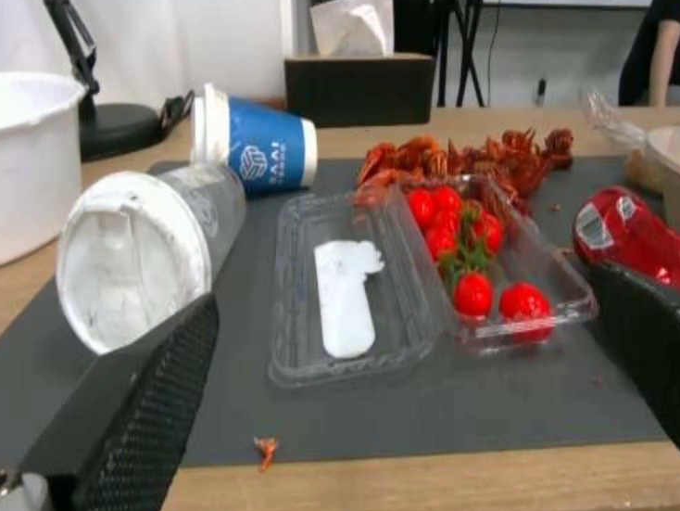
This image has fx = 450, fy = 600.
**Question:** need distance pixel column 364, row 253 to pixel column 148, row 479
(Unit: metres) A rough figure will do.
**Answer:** 0.30 metres

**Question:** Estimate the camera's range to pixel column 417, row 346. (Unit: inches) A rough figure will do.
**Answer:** 11 inches

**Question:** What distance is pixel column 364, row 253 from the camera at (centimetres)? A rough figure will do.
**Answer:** 38 centimetres

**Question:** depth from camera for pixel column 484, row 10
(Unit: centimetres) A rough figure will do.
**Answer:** 248 centimetres

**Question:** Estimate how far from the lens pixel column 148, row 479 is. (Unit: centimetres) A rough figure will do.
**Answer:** 9 centimetres

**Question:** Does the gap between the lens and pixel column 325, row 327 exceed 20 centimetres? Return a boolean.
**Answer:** true

